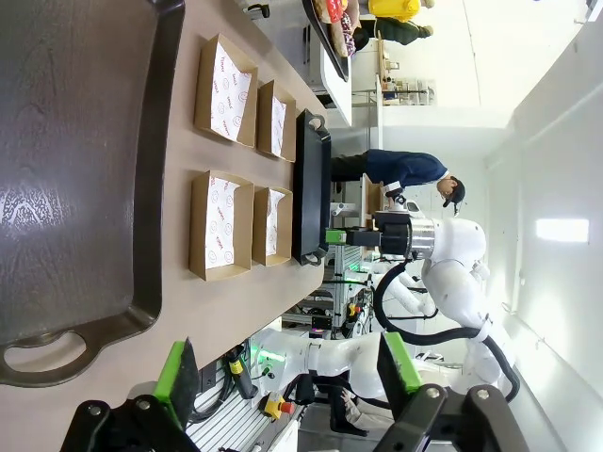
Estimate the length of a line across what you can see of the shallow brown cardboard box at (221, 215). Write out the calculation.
True span ≈ 15.6 cm
Edge pixels: (219, 278), (223, 172)
Apparent span = sqrt((223 - 219)^2 + (278 - 172)^2) = 106 px
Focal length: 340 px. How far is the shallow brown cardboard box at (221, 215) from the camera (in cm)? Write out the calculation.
Depth = focal length * true span / apparent span = 340 * 15.6 / 106 = 50.0 cm
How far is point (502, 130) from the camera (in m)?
3.587
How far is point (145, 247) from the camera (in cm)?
33.2
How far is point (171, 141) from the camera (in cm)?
38.5
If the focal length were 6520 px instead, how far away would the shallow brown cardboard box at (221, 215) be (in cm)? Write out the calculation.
Depth = focal length * true span / apparent span = 6520 * 15.6 / 106 = 959.5 cm
